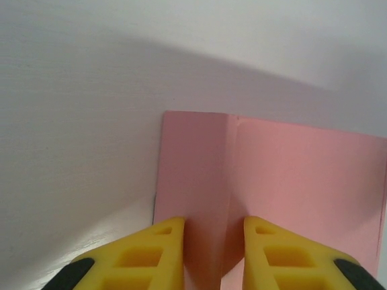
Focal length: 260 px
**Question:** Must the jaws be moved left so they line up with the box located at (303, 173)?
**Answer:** no

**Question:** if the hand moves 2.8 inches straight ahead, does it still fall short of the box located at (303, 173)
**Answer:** no

